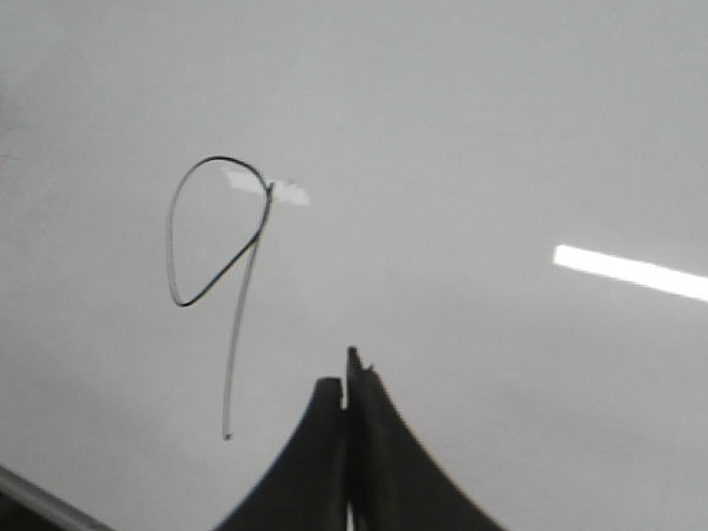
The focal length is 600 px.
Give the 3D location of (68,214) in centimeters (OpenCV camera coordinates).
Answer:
(-23.7, -4.2, 50.0)

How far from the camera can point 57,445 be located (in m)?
0.50

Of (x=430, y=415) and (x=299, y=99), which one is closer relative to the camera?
(x=430, y=415)

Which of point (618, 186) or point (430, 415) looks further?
point (430, 415)

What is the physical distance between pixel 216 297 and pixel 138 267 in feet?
0.25

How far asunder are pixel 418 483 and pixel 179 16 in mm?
468

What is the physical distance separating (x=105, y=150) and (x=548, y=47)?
342 mm

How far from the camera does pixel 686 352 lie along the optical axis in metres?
0.33

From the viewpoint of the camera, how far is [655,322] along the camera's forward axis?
0.34 meters

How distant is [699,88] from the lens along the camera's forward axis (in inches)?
13.05

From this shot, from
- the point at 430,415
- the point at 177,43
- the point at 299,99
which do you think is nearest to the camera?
the point at 430,415

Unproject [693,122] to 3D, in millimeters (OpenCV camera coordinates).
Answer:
(182, -77, 332)

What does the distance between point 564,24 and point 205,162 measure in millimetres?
261

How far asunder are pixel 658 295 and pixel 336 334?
0.19m

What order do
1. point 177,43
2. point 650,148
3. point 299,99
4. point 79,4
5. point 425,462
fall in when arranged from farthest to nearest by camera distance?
1. point 79,4
2. point 177,43
3. point 299,99
4. point 650,148
5. point 425,462

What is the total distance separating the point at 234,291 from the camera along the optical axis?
44.1 cm

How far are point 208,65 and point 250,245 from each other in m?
0.14

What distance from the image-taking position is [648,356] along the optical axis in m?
0.34

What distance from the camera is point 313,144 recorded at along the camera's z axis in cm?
42.0

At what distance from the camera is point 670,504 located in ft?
1.08

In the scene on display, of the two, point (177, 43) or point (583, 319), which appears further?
point (177, 43)

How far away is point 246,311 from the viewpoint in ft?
1.43

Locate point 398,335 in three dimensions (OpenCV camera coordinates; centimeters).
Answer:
(2.9, 4.5, 39.2)
